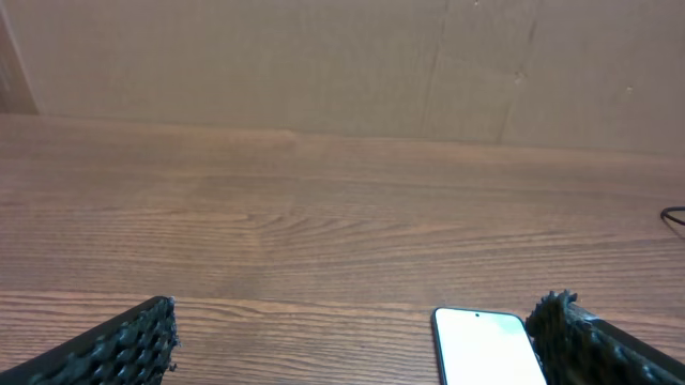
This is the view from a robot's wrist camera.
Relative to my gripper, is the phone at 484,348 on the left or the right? Right
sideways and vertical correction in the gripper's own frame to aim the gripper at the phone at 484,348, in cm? 11.0 cm right and 15.4 cm down
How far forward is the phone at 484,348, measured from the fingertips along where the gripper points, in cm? About 11.7 cm
